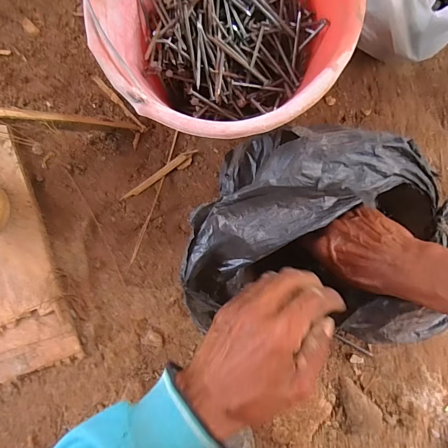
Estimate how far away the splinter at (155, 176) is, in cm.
47.7
